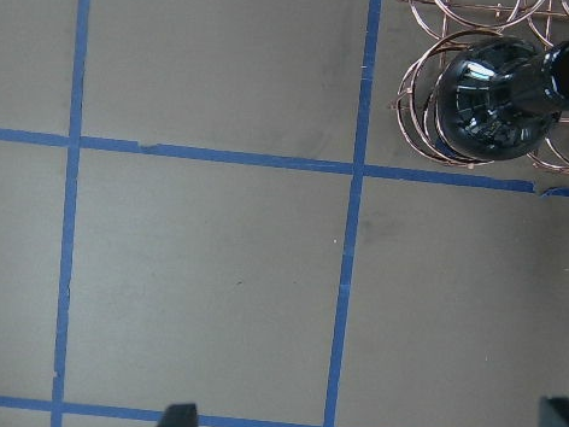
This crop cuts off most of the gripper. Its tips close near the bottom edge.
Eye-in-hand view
claw alignment to the bottle at <504, 91> ... Right 3.1 inches and up 4.1 inches
remaining stroke from the jaw tips to the bottle at <504, 91> ... 5.1 inches
